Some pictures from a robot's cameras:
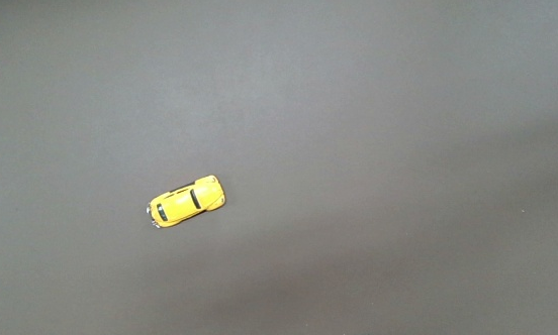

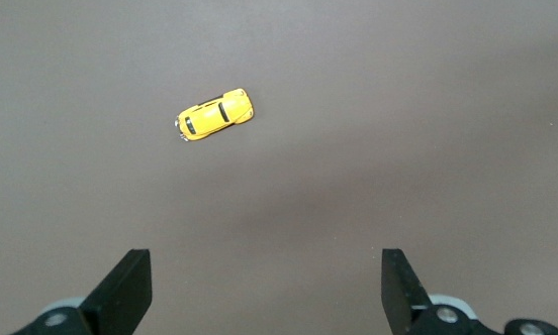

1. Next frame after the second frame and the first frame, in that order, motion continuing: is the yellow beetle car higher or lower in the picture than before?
Lower
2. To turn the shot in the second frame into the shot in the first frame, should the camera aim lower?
No
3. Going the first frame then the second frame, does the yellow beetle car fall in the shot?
No
